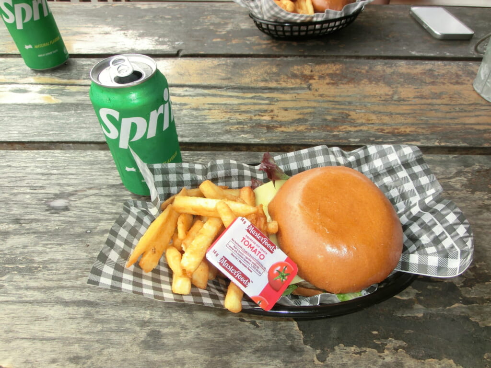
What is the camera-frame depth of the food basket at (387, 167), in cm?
28.1
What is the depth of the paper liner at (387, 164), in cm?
28.1
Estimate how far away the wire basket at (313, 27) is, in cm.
65.0
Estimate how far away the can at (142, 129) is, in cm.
32.7
